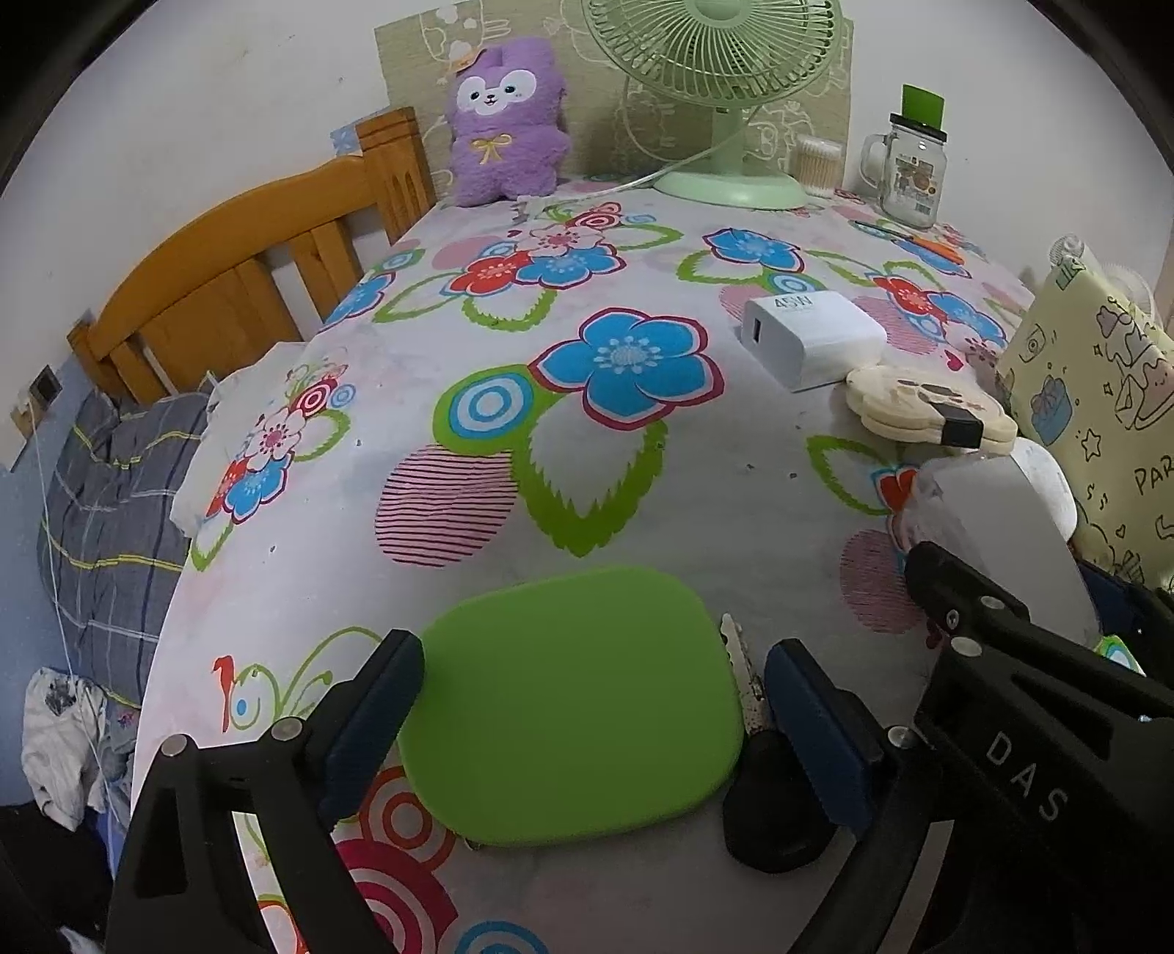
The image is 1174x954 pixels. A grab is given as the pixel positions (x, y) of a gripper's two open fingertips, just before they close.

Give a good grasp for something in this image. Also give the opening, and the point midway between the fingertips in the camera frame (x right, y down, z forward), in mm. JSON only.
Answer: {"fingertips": [[599, 869], [643, 558]], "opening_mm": 90, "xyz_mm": [9, 50, 110]}

